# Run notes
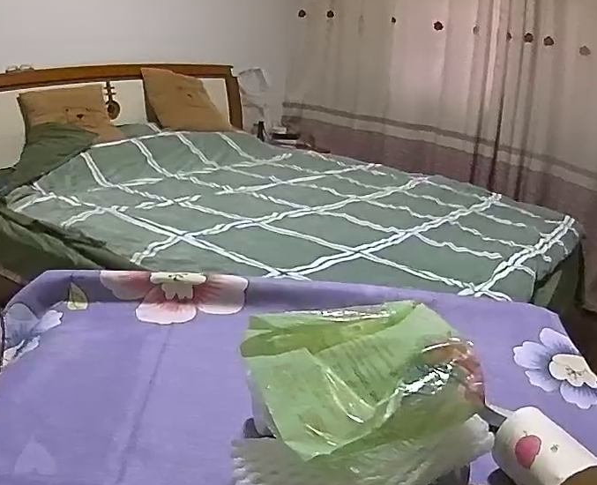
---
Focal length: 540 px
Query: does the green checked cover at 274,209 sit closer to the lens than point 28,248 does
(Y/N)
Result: N.
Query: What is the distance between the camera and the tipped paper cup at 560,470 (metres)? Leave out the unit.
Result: 0.30
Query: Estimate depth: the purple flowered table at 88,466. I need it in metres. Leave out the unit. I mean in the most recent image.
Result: 0.33
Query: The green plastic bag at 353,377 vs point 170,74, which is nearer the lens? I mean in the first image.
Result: green plastic bag at 353,377
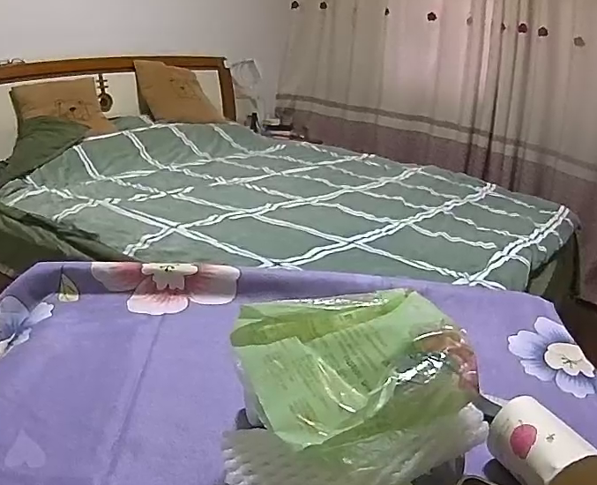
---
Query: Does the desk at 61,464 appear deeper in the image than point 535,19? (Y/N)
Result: N.
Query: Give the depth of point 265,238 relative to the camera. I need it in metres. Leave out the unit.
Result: 1.34
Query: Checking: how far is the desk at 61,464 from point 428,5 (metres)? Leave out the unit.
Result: 3.36
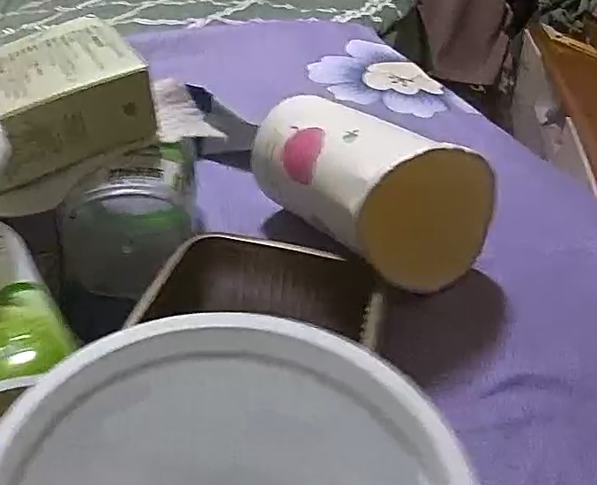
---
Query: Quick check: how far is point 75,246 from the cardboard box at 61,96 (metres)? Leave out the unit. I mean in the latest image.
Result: 0.05
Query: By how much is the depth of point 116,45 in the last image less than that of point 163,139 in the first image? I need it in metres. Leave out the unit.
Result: 2.23
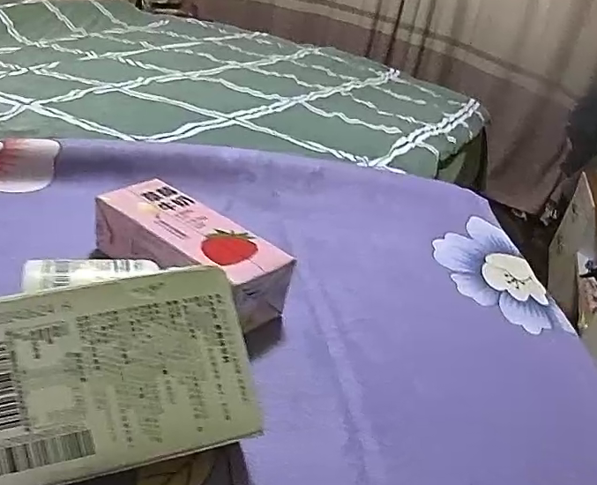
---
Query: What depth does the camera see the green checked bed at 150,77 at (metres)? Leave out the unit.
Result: 1.41
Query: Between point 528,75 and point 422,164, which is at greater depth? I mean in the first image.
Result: point 422,164
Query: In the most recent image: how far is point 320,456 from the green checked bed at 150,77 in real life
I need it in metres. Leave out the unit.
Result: 1.37
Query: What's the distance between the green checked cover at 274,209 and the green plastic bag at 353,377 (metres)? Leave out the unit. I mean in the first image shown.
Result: 1.43
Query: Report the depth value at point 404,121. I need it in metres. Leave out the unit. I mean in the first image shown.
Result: 3.35
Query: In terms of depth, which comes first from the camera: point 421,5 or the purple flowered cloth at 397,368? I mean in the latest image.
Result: purple flowered cloth at 397,368
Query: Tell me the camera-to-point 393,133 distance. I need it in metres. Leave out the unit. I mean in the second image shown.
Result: 3.37
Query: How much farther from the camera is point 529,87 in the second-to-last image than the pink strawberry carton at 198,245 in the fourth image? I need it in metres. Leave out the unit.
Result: 1.44
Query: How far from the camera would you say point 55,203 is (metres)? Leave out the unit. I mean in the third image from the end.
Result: 1.56
